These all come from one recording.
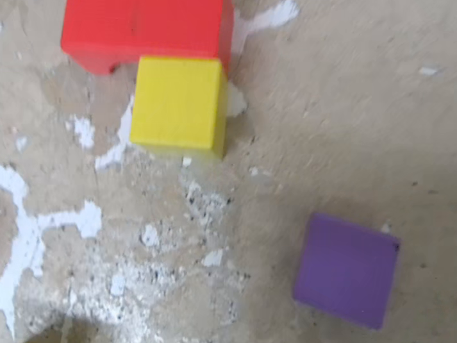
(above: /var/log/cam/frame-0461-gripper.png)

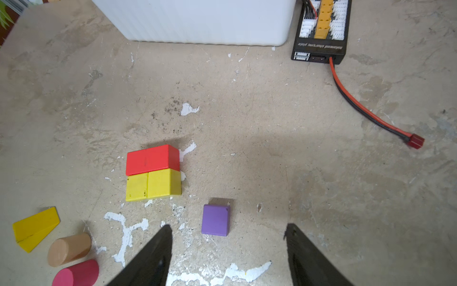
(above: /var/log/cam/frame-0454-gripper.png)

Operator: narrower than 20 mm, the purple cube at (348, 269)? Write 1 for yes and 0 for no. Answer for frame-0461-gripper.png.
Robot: 0
